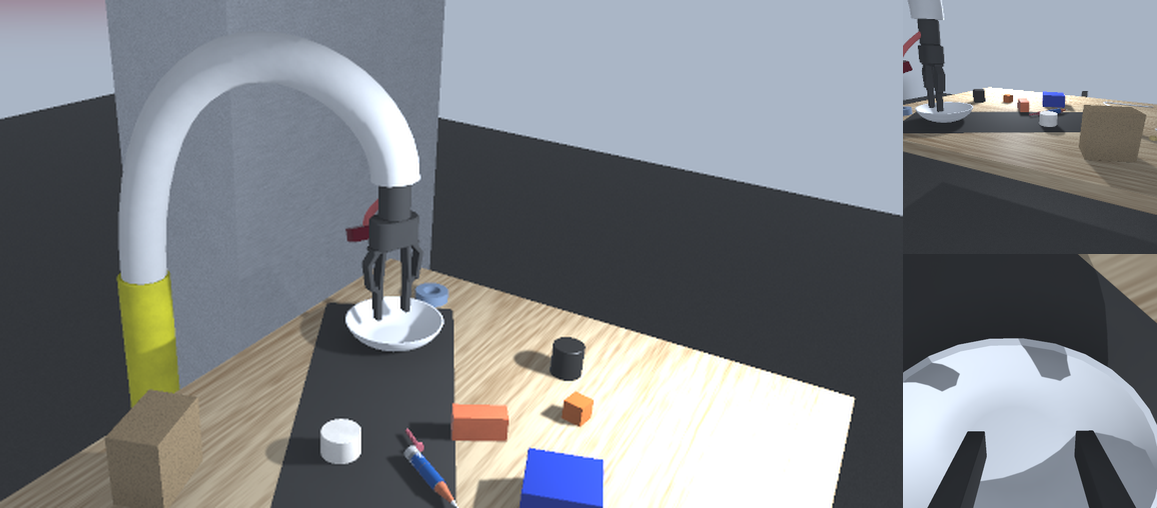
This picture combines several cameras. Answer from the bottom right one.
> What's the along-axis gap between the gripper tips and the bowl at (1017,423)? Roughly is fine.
1 inch
